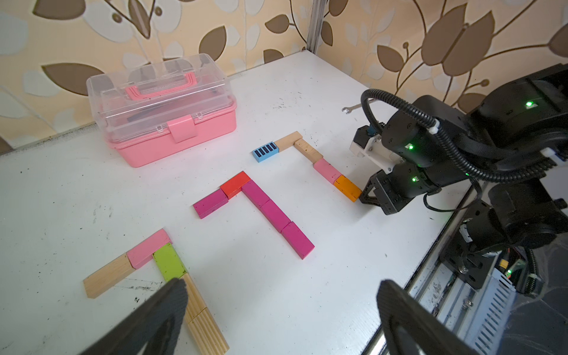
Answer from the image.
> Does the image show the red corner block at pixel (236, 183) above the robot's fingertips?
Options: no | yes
yes
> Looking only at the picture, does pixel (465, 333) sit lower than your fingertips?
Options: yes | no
yes
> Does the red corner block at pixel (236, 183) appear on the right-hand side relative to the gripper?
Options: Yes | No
No
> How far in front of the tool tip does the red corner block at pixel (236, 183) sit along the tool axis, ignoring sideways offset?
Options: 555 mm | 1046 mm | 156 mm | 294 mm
294 mm
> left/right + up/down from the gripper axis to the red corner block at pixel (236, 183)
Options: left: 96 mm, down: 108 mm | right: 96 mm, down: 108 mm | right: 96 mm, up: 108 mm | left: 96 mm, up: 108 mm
left: 96 mm, down: 108 mm
